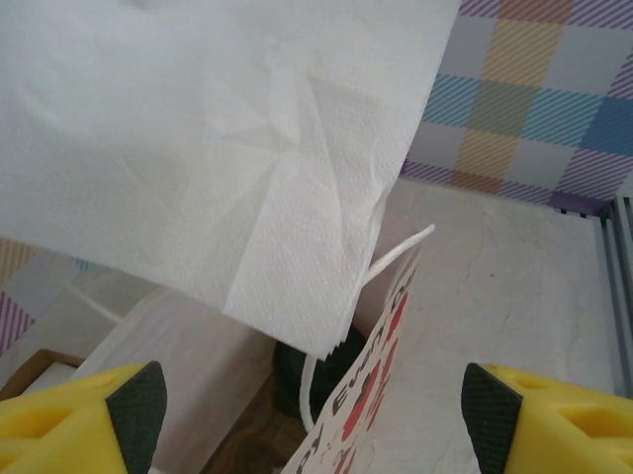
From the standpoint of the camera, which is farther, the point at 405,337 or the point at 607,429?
the point at 405,337

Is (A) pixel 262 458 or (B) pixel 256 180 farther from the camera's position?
(A) pixel 262 458

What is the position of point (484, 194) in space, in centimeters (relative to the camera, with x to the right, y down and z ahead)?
(33.2, -8.5, 74.1)

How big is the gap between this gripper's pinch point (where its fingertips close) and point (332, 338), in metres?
0.025

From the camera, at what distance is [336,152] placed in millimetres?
122

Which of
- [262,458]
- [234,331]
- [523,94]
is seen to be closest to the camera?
[234,331]

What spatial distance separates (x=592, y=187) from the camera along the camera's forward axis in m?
0.653

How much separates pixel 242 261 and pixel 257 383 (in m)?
0.312

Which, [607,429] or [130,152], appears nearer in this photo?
[607,429]

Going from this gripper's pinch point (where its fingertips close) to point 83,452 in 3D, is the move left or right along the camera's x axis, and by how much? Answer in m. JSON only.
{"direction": "left", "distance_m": 0.038}

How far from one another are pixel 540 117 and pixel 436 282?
1.060 ft

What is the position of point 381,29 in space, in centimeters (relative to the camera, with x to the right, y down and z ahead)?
(2.3, -6.8, 12.5)

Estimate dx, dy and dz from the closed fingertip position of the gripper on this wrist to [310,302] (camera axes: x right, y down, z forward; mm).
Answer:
(-1, -16, 25)

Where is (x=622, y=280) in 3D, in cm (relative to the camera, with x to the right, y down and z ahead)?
(43.8, 6.0, 54.0)

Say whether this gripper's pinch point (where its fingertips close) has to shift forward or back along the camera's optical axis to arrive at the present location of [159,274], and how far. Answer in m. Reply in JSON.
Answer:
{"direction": "forward", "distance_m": 0.027}

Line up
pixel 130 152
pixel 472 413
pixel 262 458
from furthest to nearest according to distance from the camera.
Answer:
pixel 262 458
pixel 130 152
pixel 472 413

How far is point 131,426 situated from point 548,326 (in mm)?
538

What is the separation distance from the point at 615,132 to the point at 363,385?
1.990 feet

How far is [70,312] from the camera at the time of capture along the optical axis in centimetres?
52.8

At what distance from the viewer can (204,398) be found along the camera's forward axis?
0.294 m

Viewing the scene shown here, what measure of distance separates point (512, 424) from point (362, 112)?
0.093 metres

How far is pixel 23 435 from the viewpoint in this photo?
6.9 cm

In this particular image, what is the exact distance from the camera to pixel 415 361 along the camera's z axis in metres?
0.465

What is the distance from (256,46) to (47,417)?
0.114 meters

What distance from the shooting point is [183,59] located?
0.124 m

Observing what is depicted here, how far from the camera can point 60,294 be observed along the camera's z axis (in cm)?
54.7

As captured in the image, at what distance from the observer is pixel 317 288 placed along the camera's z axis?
118 mm
